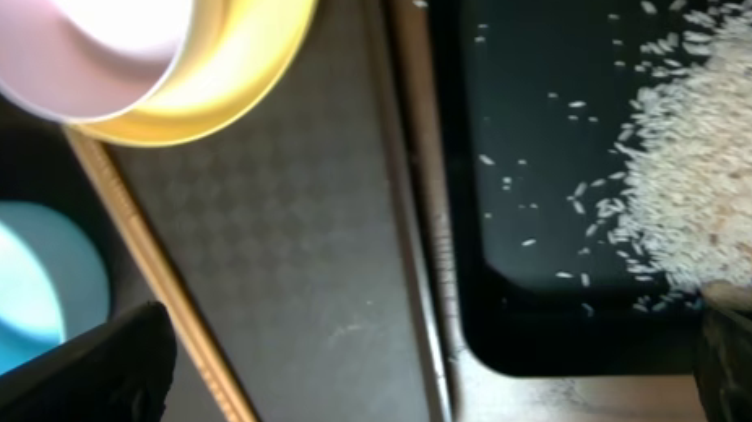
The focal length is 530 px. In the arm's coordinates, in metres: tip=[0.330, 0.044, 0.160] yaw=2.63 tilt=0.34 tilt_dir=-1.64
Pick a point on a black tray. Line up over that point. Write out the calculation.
Black tray: pixel (546, 49)
Going straight down, the gripper lands at: (480, 187)
Error right in the image ≈ 0.030 m
Error up in the image ≈ 0.067 m
Image right, in the arm's axes = (cos(yaw), sin(yaw)) = (cos(2.63), sin(2.63)) = (-0.872, 0.490)
Image up, in the arm's axes = (-sin(yaw), cos(yaw)) = (-0.490, -0.872)
Move = error right × image right + error up × image up = 0.030 × (-0.872, 0.490) + 0.067 × (-0.490, -0.872) = (-0.059, -0.044) m
Goal = tip + move = (0.330, 0.044) + (-0.059, -0.044) = (0.271, 0.000) m
Distance to move = √((-0.059)² + (-0.044)²) = 0.074 m
Lined up before the move (within 0.02 m)? 0.074 ≥ 0.02, so no
